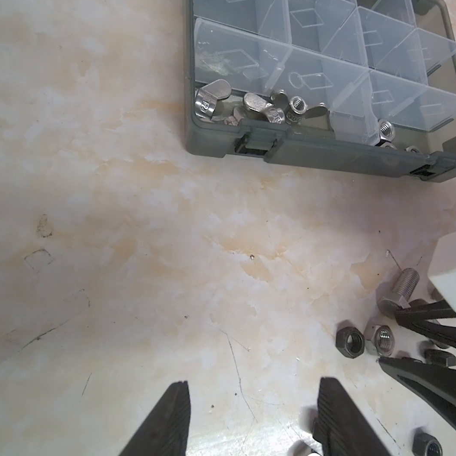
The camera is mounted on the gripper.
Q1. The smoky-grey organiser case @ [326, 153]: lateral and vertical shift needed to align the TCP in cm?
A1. 6.5 centimeters right / 3.6 centimeters up.

